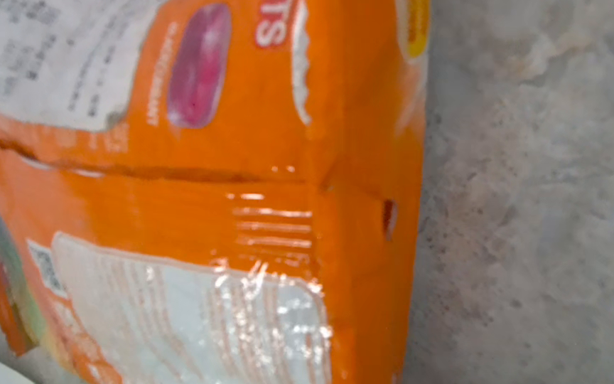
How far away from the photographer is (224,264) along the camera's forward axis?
0.297 feet

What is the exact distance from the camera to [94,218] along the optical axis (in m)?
0.109

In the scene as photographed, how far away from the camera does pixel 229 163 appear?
0.082 meters

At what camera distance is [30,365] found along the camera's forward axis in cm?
21.8

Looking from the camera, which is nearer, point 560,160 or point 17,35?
point 560,160

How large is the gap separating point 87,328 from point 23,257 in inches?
1.11

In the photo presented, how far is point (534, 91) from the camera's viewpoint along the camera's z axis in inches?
2.86

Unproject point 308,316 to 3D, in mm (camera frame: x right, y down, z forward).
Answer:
(1, 20, 84)

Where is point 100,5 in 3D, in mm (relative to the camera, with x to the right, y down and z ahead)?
(-41, -36, 103)

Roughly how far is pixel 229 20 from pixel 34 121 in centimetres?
5.8

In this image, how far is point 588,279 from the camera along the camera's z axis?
71mm

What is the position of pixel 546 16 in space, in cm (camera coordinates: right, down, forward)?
(3.7, -2.6, 7.0)

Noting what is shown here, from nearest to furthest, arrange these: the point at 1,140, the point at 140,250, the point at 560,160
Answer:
the point at 560,160, the point at 140,250, the point at 1,140

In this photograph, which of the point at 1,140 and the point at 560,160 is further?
the point at 1,140

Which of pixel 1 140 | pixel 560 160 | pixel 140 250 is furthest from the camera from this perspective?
pixel 1 140

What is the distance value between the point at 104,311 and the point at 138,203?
0.037 m

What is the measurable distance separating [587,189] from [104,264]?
9.9 centimetres

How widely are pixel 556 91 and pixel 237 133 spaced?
0.169ft

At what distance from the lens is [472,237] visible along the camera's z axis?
0.083 m

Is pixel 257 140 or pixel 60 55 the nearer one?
pixel 257 140

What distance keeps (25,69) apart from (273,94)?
0.228 feet

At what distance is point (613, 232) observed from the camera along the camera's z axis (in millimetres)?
68

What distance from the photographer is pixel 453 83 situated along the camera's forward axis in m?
0.081
